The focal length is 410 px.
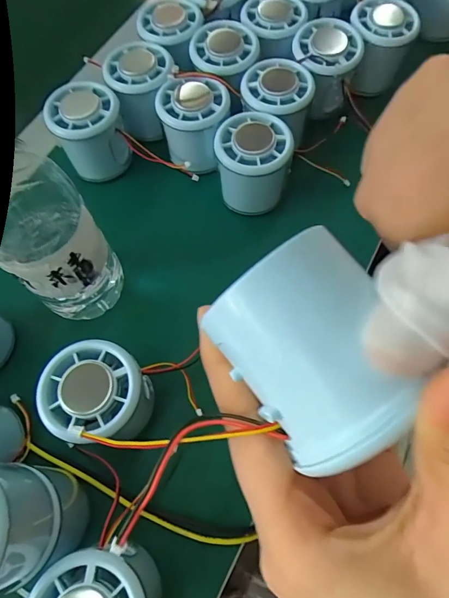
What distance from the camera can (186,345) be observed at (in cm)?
32.4

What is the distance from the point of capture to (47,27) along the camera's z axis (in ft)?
2.359

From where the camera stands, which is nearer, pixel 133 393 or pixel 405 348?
pixel 405 348

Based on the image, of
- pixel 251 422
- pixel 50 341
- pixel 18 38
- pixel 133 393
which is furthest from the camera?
pixel 18 38

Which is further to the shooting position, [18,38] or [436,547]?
[18,38]

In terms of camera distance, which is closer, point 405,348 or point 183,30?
point 405,348

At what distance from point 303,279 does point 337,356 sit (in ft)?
0.071

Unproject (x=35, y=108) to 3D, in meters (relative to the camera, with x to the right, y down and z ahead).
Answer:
(-0.403, -0.407, 0.872)

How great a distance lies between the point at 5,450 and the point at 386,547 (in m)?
0.233

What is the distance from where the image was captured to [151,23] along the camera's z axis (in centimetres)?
35.6

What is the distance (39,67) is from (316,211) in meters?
0.729

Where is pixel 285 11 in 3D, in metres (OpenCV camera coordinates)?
(0.053, -0.251, 0.357)

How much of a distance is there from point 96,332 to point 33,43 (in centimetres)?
71.2

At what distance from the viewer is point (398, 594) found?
0.104 metres

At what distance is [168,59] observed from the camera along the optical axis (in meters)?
0.337

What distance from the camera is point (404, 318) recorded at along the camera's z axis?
0.097 meters

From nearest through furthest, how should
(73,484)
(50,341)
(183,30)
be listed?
(73,484) < (50,341) < (183,30)

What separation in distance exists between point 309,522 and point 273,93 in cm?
29.6

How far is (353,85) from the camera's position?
380mm

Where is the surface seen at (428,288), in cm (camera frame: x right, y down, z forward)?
(4.8, -0.3, 9.7)

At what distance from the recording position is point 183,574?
0.816 ft

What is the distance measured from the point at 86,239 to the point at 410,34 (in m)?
0.313

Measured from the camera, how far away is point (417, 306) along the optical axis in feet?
0.317
